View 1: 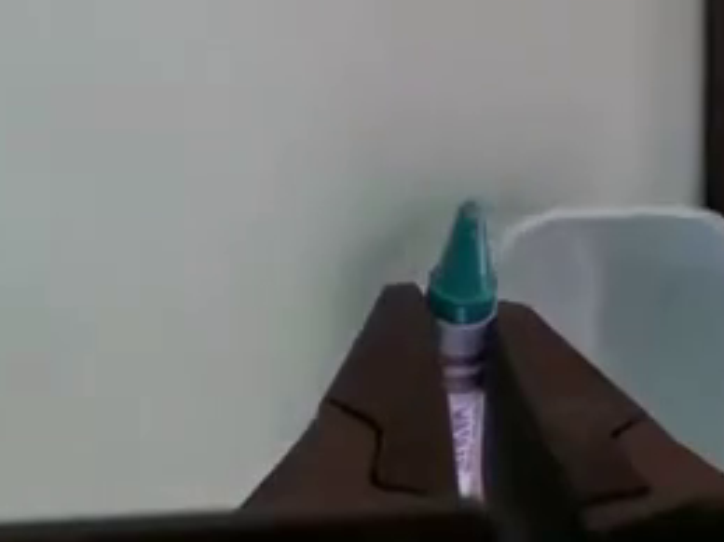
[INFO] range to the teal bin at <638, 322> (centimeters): 27.1
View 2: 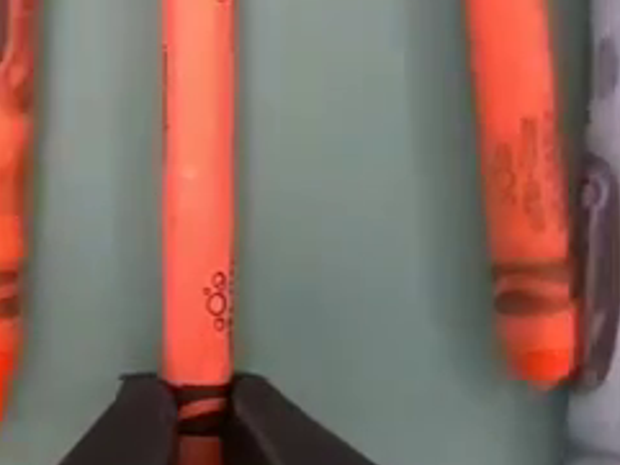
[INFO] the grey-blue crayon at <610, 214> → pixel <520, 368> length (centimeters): 2.2
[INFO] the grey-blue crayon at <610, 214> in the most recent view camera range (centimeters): 11.6
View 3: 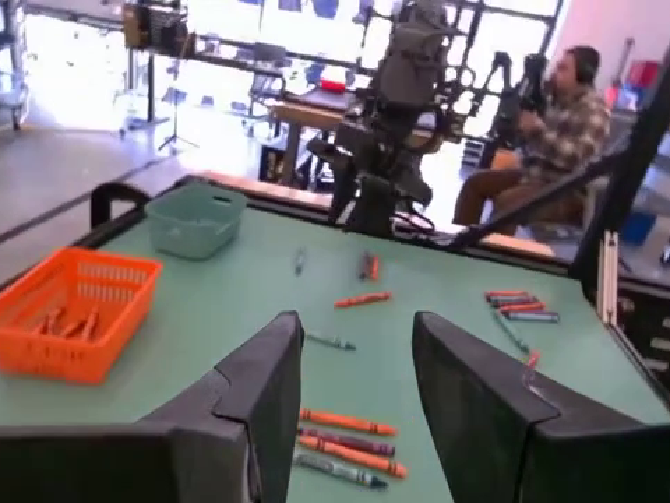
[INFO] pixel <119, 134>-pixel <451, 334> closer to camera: pixel <451, 334>
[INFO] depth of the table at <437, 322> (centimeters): 9.9
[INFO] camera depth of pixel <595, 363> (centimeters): 58.4
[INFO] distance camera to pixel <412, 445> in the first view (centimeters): 7.2
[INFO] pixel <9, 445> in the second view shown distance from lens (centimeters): 11.2
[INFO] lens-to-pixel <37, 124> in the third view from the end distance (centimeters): 22.1
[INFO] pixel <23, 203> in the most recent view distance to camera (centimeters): 231.0
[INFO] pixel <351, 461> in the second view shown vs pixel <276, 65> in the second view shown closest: pixel <351, 461> in the second view shown
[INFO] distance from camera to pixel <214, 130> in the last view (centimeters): 382.6
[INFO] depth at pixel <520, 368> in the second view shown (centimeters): 11.3
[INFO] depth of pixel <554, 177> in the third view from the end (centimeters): 30.4
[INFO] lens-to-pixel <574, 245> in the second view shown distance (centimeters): 11.7
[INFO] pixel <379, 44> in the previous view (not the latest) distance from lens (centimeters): 11.5
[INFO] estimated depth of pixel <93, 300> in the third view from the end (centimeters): 23.5
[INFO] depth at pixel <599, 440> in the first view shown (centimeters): 7.2
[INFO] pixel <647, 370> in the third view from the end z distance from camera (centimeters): 27.6
